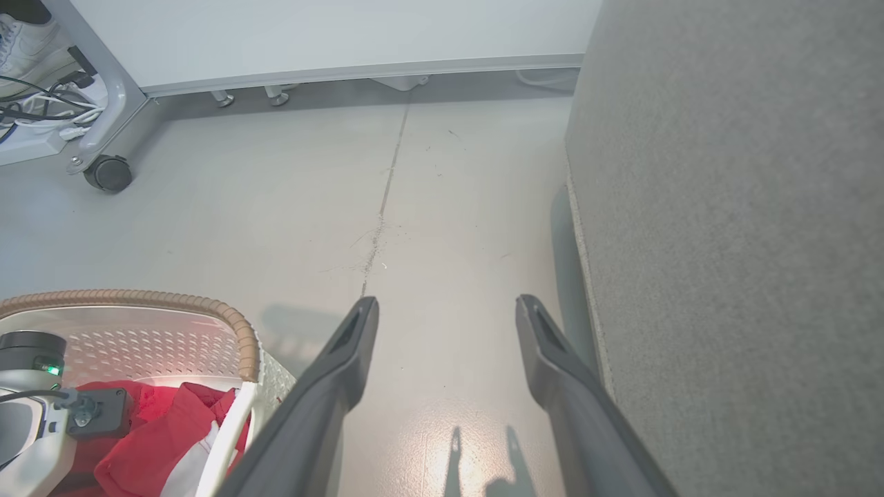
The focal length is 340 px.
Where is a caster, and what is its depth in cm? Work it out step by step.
Location: (108, 172)
Opposite edges: (96, 188), (124, 158)
Size in the image = sqrt((124 - 96)^2 + (188 - 158)^2) = 41 px
Real size: about 6.2 cm
Depth = focal length * real size / size in the image = 340 * 6.2 / 41 = 51.4 cm
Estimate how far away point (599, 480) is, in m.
0.056
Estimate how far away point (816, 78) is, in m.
0.089
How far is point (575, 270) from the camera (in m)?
0.393
